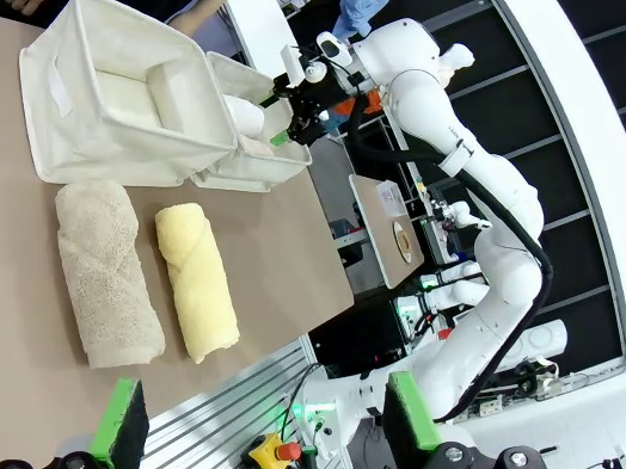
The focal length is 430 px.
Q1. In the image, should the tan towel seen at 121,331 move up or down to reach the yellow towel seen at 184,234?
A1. up

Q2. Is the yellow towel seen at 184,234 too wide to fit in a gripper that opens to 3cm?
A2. yes

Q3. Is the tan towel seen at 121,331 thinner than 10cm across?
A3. yes

